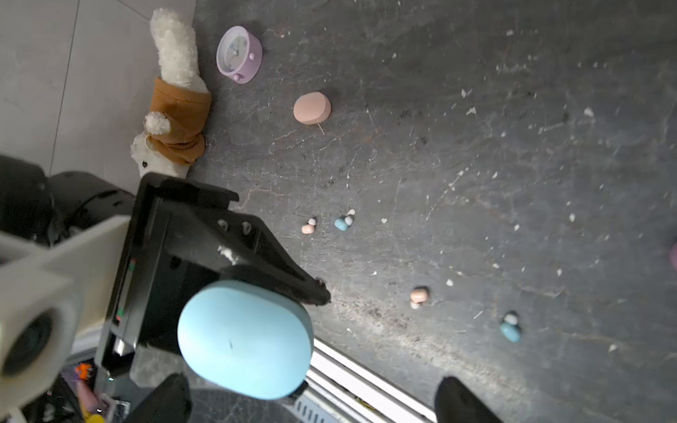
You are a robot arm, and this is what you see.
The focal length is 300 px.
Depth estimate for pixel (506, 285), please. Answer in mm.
Looks like 368 millimetres.
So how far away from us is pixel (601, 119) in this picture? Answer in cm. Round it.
Pixel (601, 119) sits about 34 centimetres away.
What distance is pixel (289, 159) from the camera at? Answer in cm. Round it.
51 centimetres, roughly.
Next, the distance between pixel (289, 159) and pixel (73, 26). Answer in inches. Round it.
Around 19 inches, point to point.
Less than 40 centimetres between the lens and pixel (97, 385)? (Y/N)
N.
